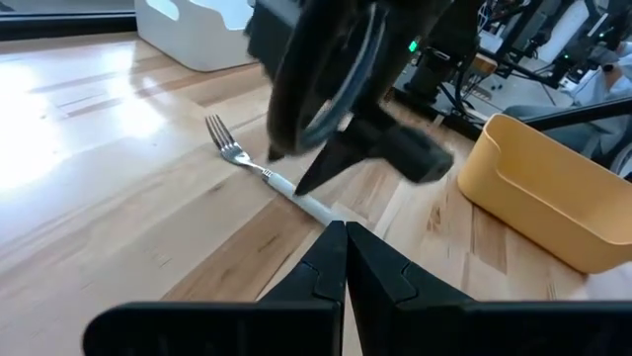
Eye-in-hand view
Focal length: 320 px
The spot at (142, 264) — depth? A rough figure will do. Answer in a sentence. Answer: The z-distance from the camera to the spot at (142, 264) is 20 cm.
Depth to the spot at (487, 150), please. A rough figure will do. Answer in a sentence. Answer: The picture puts the spot at (487, 150) at a depth of 36 cm.
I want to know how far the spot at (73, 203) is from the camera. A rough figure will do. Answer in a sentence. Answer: The spot at (73, 203) lies at roughly 21 cm from the camera.
